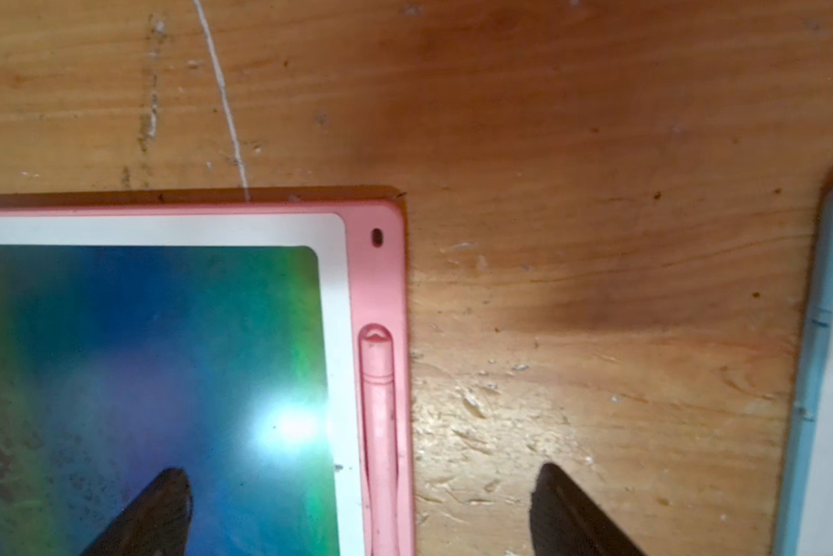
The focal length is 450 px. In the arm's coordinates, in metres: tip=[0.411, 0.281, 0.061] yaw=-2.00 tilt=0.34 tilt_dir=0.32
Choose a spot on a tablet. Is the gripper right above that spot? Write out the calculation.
Tablet: pixel (2, 361)
Going straight down, the gripper lands at: (398, 391)
Error right in the picture ≈ -0.151 m
Error up in the picture ≈ -0.009 m (measured parallel to the ground, though from here the point appears above the landing spot)
Picture right, in the arm's axes = (cos(yaw), sin(yaw)) = (cos(-2.00), sin(-2.00)) = (-0.416, -0.909)
Picture up, in the arm's axes = (-sin(yaw), cos(yaw)) = (0.909, -0.416)
Move = error right × picture right + error up × picture up = -0.151 × (-0.416, -0.909) + (-0.009) × (0.909, -0.416) = (0.055, 0.141) m
Goal = tip + move = (0.411, 0.281) + (0.055, 0.141) = (0.466, 0.422) m
Distance to move = √(0.055² + 0.141²) = 0.151 m
Lined up (within 0.02 m)? 0.151 ≥ 0.02, so no
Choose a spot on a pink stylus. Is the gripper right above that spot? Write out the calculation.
Pink stylus: pixel (373, 339)
Going straight down, the gripper lands at: (398, 391)
Error right in the picture ≈ -0.008 m
Error up in the picture ≈ 0.015 m
Picture right, in the arm's axes = (cos(yaw), sin(yaw)) = (cos(-2.00), sin(-2.00)) = (-0.416, -0.909)
Picture up, in the arm's axes = (-sin(yaw), cos(yaw)) = (0.909, -0.416)
Move = error right × picture right + error up × picture up = -0.008 × (-0.416, -0.909) + 0.015 × (0.909, -0.416) = (0.017, 0.001) m
Goal = tip + move = (0.411, 0.281) + (0.017, 0.001) = (0.428, 0.282) m
Distance to move = √(0.017² + 0.001²) = 0.017 m
Lined up (within 0.02 m)? 0.017 < 0.02, so yes
